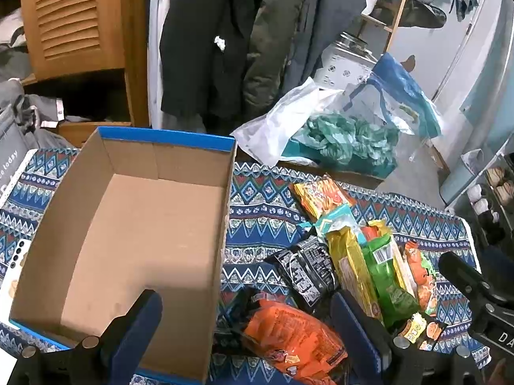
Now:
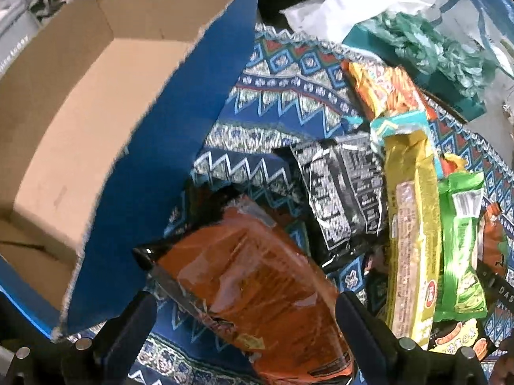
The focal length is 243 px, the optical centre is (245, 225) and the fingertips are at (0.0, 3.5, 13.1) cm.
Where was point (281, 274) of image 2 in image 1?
[300, 321]
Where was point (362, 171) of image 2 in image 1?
[317, 259]
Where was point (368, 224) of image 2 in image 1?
[328, 286]
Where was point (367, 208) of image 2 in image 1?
[325, 278]
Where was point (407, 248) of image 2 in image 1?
[353, 291]
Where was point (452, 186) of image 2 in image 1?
[371, 248]
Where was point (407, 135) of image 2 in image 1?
[338, 230]
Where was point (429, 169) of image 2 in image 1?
[354, 245]
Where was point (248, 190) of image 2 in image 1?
[256, 286]
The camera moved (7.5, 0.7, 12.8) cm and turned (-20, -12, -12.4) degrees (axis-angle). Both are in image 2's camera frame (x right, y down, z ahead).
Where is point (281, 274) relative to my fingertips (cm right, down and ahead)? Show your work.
Match in image 1: (300, 321)
Lens distortion: too large to triangulate
Depth by eye ≈ 11.8 cm
Right of the camera = (x - centre x) · depth / focal length = (281 - 245) · 11.8 / 243 = 1.7 cm
Down from the camera = (y - centre y) · depth / focal length = (274 - 225) · 11.8 / 243 = 2.4 cm
Offset = (right, down, depth) - fingertips = (1.7, 2.4, 11.8) - (0.0, 3.5, 13.1) = (1.7, -1.1, -1.3) cm
Between the fingers? maybe
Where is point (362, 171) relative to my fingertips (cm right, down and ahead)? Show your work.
Match in image 1: (317, 259)
Lens distortion: too large to triangulate
Depth by eye ≈ 16.8 cm
Right of the camera ≈ 9.0 cm
Down from the camera ≈ -4.2 cm
Offset = (right, down, depth) - fingertips = (9.0, -4.2, 16.8) - (0.0, 3.5, 13.1) = (9.0, -7.7, 3.7) cm
Between the fingers? no
